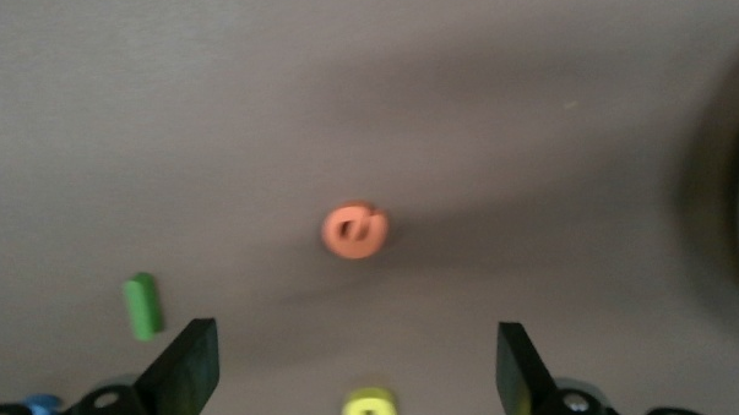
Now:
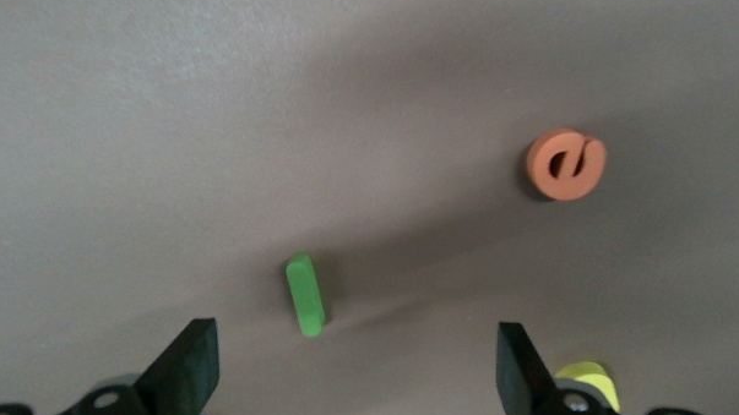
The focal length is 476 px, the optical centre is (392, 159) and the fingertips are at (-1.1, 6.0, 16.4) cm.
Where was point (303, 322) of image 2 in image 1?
[136, 328]
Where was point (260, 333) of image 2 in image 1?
[103, 332]
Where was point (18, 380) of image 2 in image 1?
out of view
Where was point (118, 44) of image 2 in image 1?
out of view
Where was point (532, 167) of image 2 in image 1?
[324, 230]
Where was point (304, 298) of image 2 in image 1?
[134, 310]
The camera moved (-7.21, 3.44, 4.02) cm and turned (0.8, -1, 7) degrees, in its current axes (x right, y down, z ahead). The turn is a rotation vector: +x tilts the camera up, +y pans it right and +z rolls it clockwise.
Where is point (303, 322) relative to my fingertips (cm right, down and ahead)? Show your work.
Match in image 1: (136, 328)
Lens distortion: small
Corrected for the turn = (136, 328) rotated by (-0.8, 1, -7) degrees = (168, 363)
Disparity in x = 168 − 303 = -135 px
Pixels from centre = 168 − 392 = -224 px
Depth = (focal length × move right − pixels from centre × move ahead) / disparity = (476 × (-7.21) − (-224) × 4.02) / (-135) = (-3431.96 − (-900.48)) / (-135) = -2531.48 / (-135) = 18.8 cm
Right of the camera = (x − centre x) × depth / focal length = (303 − 392) × 18.8 / 476 = -3.5 cm
Down from the camera = (y − centre y) × depth / focal length = (322 − 159) × 18.8 / 476 = 6.4 cm
From the fingertips = (right, down, depth) − fingertips = (-3.5, 6.4, 18.8) − (-1.1, 6.0, 16.4) = (-2.4, 0.4, 2.4) cm
If I closed now, would that point be between the fingertips? no
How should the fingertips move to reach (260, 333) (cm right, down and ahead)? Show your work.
Match in image 1: (103, 332)
Lens distortion: small
Corrected for the turn = (103, 332) rotated by (-0.8, 1, -7) degrees = (136, 371)
Disparity in x = 136 − 260 = -124 px
Pixels from centre = 136 − 392 = -256 px
Depth = (focal length × move right − pixels from centre × move ahead) / disparity = (476 × (-7.21) − (-256) × 4.02) / (-124) = (-3431.96 − (-1029.12)) / (-124) = -2402.84 / (-124) = 19.4 cm
Right of the camera = (x − centre x) × depth / focal length = (260 − 392) × 19.4 / 476 = -5.4 cm
Down from the camera = (y − centre y) × depth / focal length = (333 − 159) × 19.4 / 476 = 7.1 cm
From the fingertips = (right, down, depth) − fingertips = (-5.4, 7.1, 19.4) − (-1.1, 6.0, 16.4) = (-4.3, 1.1, 3.0) cm
If I closed now, would that point be between the fingertips? no
